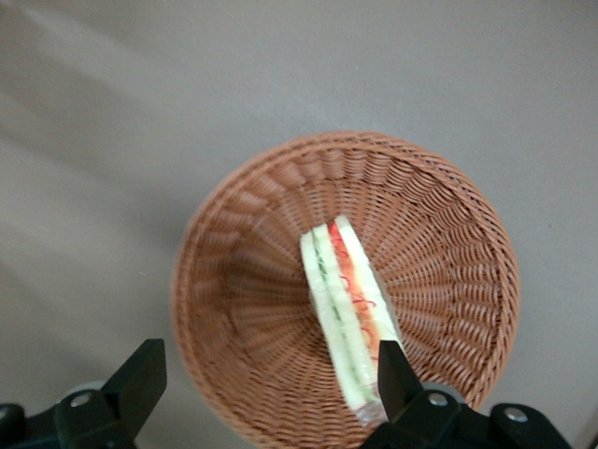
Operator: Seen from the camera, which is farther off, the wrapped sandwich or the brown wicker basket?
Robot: The brown wicker basket
